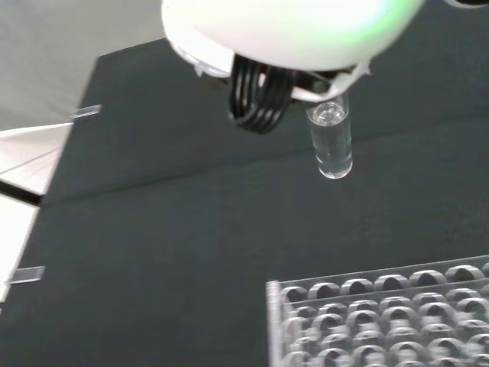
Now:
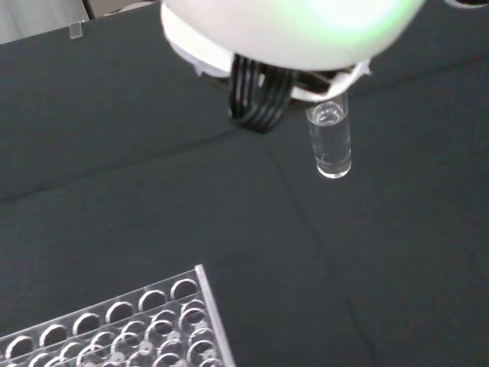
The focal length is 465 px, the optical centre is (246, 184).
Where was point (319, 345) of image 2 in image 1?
out of view
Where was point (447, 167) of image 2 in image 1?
out of view
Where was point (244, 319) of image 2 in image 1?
out of view
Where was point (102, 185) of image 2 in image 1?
[446, 137]
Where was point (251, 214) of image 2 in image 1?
out of view
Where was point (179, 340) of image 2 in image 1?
out of view
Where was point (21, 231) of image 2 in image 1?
[364, 173]
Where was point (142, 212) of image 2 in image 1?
out of view
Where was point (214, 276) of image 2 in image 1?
out of view
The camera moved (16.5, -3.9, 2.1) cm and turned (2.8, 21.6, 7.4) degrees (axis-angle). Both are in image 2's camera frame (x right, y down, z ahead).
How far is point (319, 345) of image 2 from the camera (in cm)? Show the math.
In image 1: out of view, so can't triangulate
Estimated depth ~ 38.0 cm
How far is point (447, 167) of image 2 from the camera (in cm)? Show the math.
In image 1: out of view, so can't triangulate
Estimated depth ~ 48.5 cm
